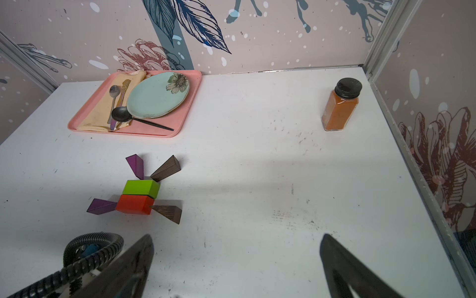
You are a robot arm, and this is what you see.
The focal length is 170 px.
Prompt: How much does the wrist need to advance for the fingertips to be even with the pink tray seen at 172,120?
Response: 393 millimetres along the approach axis.

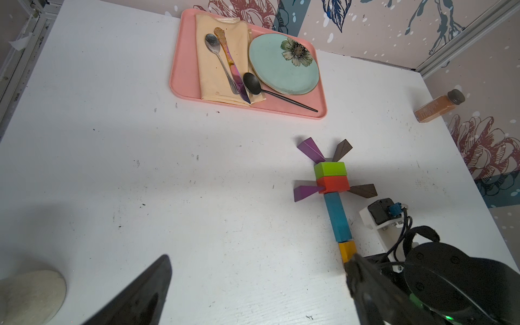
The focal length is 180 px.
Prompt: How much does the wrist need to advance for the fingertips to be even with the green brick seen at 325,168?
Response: 278 millimetres along the approach axis.

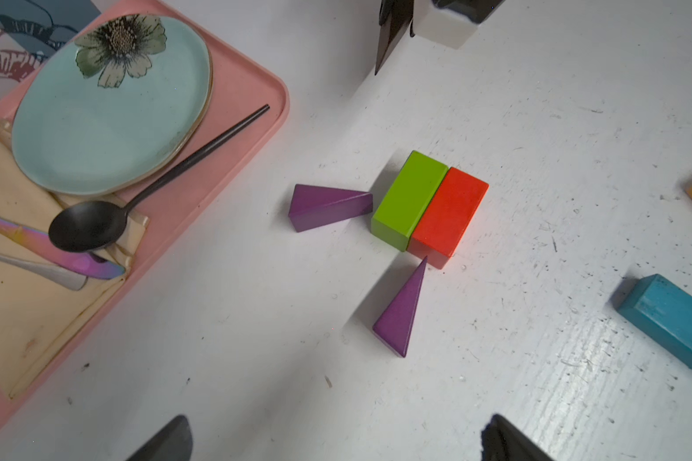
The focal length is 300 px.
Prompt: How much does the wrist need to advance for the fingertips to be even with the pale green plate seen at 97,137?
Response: 245 millimetres along the approach axis.

